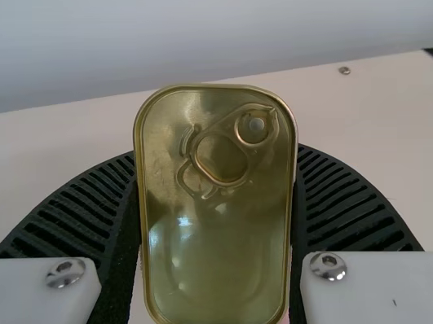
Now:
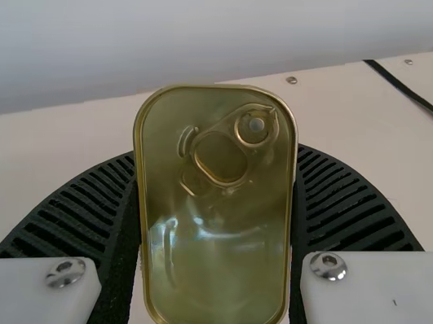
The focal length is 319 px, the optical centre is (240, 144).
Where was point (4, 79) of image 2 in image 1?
[55, 71]
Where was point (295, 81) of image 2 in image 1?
[348, 71]
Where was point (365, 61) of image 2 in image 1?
[425, 50]
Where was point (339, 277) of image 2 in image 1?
on the gripper
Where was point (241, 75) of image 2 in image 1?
[288, 66]
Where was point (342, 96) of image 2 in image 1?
[400, 87]
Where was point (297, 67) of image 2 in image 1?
[351, 57]
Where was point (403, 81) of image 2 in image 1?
out of view
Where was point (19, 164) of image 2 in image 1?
[69, 155]
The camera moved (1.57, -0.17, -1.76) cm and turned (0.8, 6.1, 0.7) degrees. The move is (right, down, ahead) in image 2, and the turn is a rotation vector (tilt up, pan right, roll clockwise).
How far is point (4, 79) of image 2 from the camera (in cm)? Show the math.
Match in image 1: (55, 71)
Lens distortion: small
With the camera's turn undone = (55, 71) rotated by (-0.8, -6.1, -0.7) degrees = (6, 73)
Disparity in y = 73 - 79 = -6 px, too small to triangulate
Depth by eye ≈ 30.5 cm
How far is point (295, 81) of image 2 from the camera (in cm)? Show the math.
Match in image 1: (348, 71)
Lens distortion: small
With the camera's turn undone = (348, 71) rotated by (-0.8, -6.1, -0.7) degrees = (310, 77)
Disparity in x = 310 - 295 = 15 px
Pixels from centre = 310 - 240 = 70 px
Depth = (focal length · move right - pixels from centre · move ahead) / disparity = (319 · 1.57 - 70 · (-1.76)) / 15 = (500.83 - (-123.2)) / 15 = 624.03 / 15 = 41.6 cm
